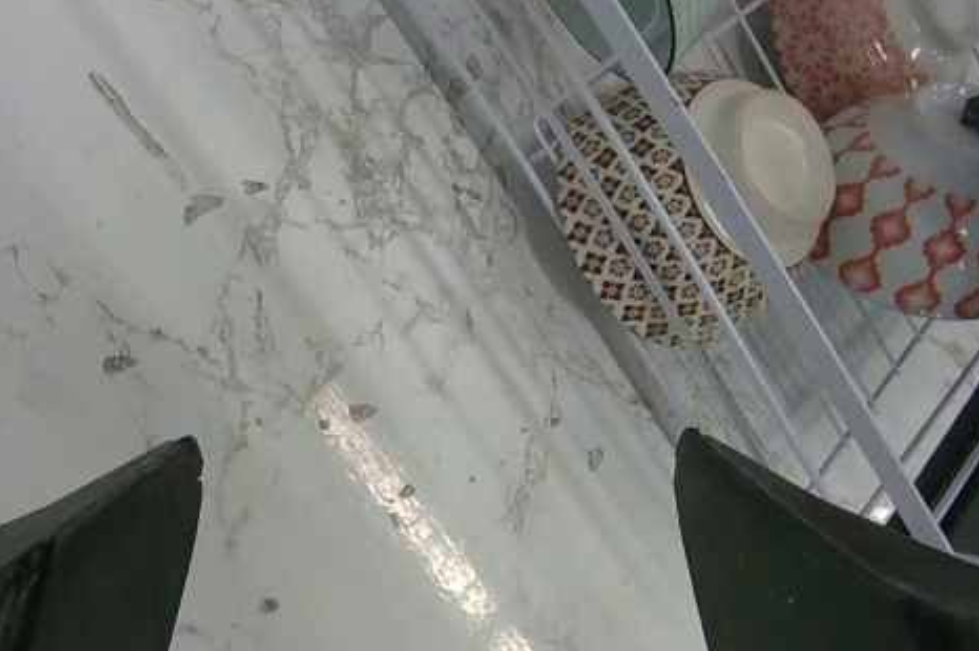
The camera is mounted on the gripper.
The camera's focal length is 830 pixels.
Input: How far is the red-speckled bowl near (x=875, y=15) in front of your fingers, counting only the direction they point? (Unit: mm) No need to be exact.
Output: 279
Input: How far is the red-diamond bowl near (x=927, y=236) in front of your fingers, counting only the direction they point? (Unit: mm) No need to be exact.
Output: 159
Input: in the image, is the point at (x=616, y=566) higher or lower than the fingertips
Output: lower
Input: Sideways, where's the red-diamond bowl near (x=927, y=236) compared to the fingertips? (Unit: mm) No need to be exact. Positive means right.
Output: 191
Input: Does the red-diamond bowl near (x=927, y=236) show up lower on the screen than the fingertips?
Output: no
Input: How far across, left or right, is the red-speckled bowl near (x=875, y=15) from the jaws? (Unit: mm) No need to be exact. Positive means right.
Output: 200
